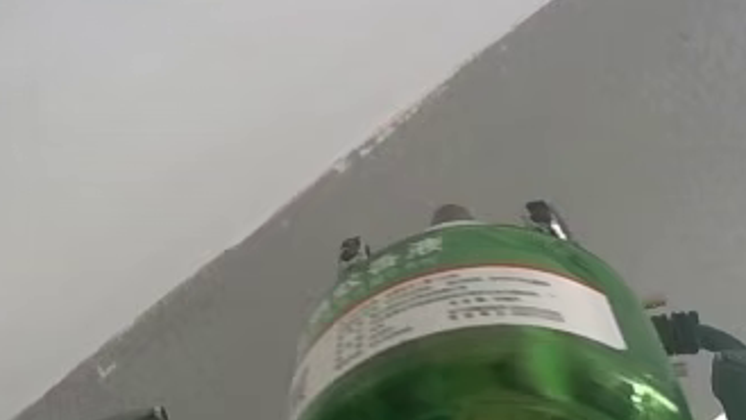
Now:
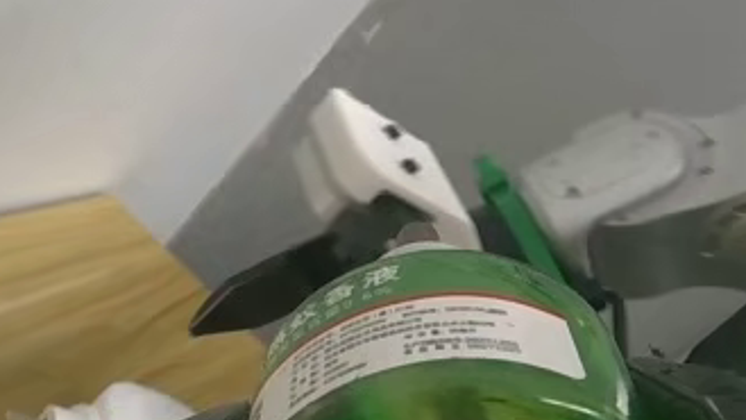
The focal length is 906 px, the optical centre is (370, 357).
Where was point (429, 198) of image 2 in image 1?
moved
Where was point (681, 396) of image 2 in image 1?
on the gripper
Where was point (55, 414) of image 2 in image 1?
out of view
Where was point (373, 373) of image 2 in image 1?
moved
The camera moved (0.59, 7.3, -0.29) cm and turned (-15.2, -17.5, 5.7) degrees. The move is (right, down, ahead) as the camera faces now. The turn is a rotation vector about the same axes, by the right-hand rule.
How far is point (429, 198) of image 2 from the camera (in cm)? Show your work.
In image 1: it moved, so can't triangulate
Depth by eye ≈ 27.2 cm
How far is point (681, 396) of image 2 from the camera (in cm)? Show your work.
In image 1: it moves with the camera, so can't triangulate
Depth by eye ≈ 8.6 cm
